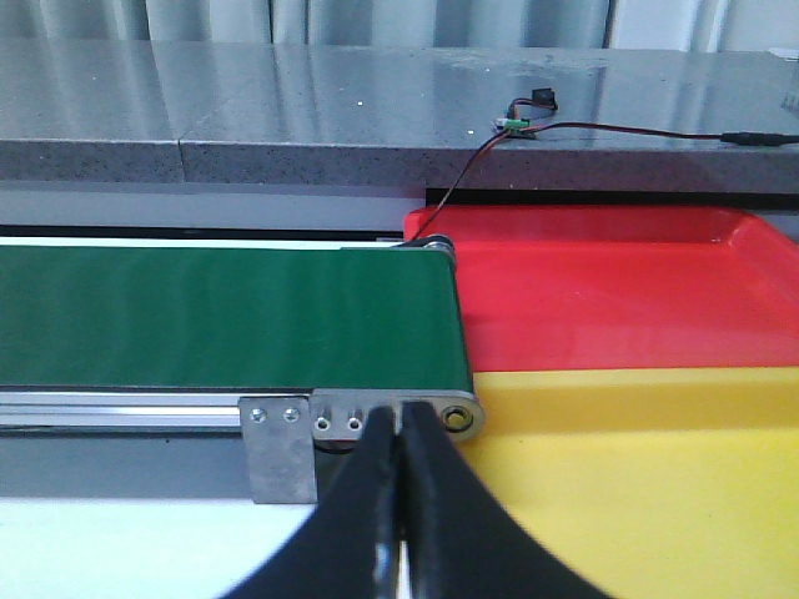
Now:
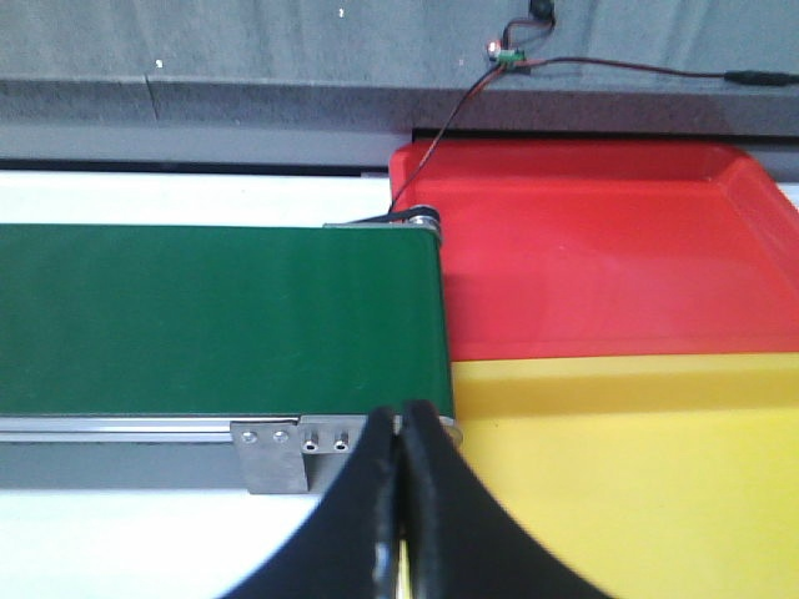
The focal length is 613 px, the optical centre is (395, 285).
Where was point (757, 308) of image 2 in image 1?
[785, 343]
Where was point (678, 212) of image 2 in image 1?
[692, 266]
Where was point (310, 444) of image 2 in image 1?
[322, 421]
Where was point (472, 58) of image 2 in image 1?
[481, 129]
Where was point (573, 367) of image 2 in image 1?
[599, 377]
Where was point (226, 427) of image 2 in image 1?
[234, 407]
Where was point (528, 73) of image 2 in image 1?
[534, 138]
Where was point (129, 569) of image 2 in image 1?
[115, 574]
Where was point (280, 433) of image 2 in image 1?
[290, 411]
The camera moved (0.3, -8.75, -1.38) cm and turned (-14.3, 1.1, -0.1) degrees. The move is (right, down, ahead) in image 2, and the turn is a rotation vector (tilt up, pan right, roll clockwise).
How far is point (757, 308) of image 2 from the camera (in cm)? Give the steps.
In image 1: (785, 343)
Lens distortion: small
Corrected for the turn = (785, 343) rotated by (14.3, -1.1, 0.1) degrees = (772, 190)
Disparity in y = 190 - 308 = -118 px
Pixels from centre = 190 - 285 = -95 px
Depth = (focal length × move down - pixels from centre × move ahead) / disparity = (613 × (-8.75) - (-95) × (-1.38)) / (-118) = (-5363.75 - 131.1) / (-118) = -5494.85 / (-118) = 46.6 cm
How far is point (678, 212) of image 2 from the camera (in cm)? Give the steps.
In image 1: (692, 266)
Lens distortion: small
Corrected for the turn = (692, 266) rotated by (14.3, -1.1, 0.1) degrees = (689, 110)
Disparity in y = 110 - 212 = -102 px
Pixels from centre = 110 - 285 = -175 px
Depth = (focal length × move down - pixels from centre × move ahead) / disparity = (613 × (-8.75) - (-175) × (-1.38)) / (-102) = (-5363.75 - 241.5) / (-102) = -5605.25 / (-102) = 55.0 cm
